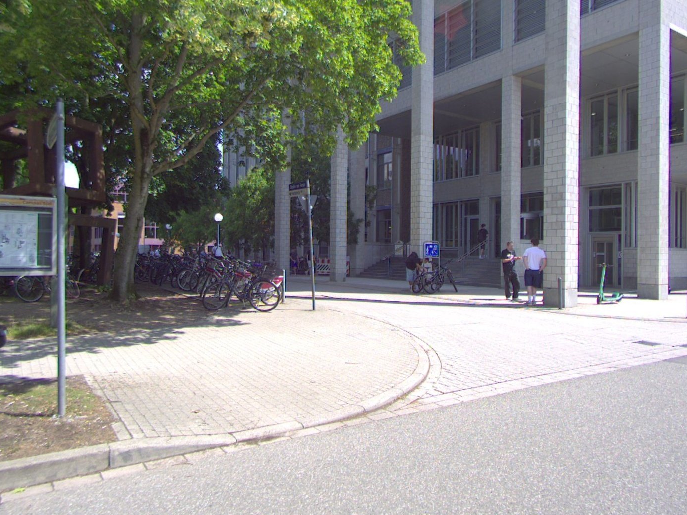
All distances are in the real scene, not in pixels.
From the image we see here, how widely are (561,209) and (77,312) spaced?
494 inches

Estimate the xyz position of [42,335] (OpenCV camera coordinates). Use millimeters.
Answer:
(-4771, 1192, 7378)

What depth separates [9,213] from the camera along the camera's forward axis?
7.30m

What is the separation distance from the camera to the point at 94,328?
26.4ft

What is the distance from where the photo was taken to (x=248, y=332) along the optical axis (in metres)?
8.34

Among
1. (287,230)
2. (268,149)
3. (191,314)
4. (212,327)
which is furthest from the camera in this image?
(287,230)

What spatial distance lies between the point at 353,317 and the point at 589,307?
23.4ft

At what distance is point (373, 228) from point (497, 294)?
22.7 meters

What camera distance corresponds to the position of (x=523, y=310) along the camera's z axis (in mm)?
13074

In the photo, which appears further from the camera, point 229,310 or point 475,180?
point 475,180

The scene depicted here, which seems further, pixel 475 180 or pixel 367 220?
pixel 367 220

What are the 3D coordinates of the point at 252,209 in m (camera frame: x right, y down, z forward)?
(-6.60, -3.30, 34.85)

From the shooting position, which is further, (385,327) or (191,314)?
(191,314)

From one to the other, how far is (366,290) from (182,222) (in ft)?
124

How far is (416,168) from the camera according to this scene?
739 inches

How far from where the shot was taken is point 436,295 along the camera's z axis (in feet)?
52.5

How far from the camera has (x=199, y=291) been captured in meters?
12.9

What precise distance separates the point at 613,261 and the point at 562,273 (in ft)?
39.3

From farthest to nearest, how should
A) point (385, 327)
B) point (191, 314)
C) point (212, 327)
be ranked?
point (191, 314), point (385, 327), point (212, 327)

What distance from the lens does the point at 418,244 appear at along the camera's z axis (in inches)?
740

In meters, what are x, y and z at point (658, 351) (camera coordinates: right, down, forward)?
(5.08, 1.46, 8.52)

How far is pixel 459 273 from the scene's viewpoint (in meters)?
24.7

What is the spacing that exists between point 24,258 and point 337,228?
16.5 m
